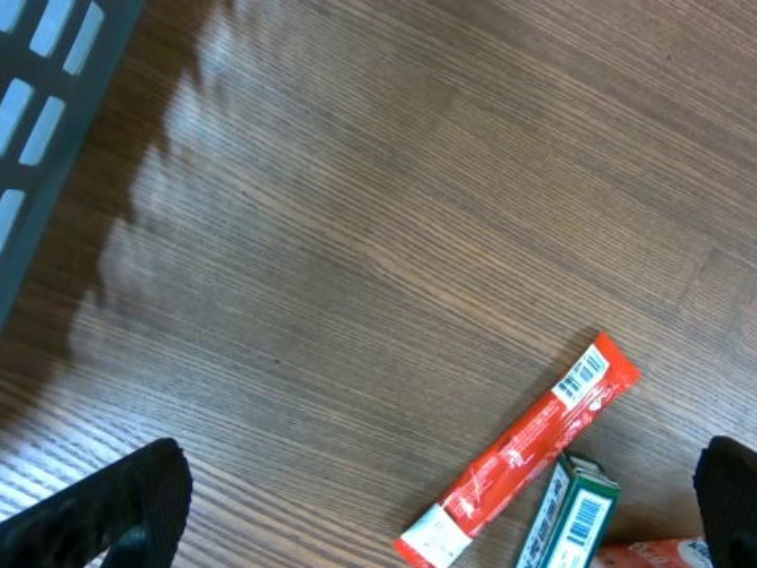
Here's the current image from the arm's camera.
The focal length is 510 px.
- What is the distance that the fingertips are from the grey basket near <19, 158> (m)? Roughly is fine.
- Approx. 0.19 m.
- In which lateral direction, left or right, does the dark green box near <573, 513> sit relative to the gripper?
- Right.
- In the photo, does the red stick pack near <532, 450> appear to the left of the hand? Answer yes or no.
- No.
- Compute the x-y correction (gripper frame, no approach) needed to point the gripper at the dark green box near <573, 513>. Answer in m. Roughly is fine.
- 0.06 m right and 0.13 m down.
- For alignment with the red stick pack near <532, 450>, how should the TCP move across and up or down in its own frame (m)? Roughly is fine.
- 0.05 m right and 0.12 m down.
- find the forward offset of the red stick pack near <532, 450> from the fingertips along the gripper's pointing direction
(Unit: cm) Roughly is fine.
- Approx. 13 cm.
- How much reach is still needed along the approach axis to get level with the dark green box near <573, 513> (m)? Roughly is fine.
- Approx. 0.10 m.
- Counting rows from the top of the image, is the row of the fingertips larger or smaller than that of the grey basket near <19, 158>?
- Larger.
